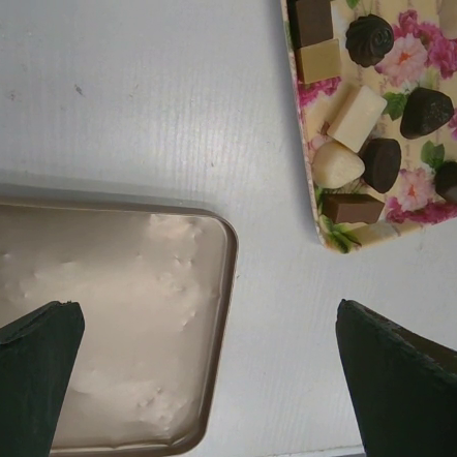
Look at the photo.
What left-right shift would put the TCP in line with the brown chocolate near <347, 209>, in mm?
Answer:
91 mm right.
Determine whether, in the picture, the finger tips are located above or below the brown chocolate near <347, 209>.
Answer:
Below.
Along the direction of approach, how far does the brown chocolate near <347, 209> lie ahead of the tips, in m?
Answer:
~0.129 m.
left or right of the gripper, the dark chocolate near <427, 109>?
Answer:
Right.
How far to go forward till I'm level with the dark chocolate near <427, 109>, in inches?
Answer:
~7.0 in.
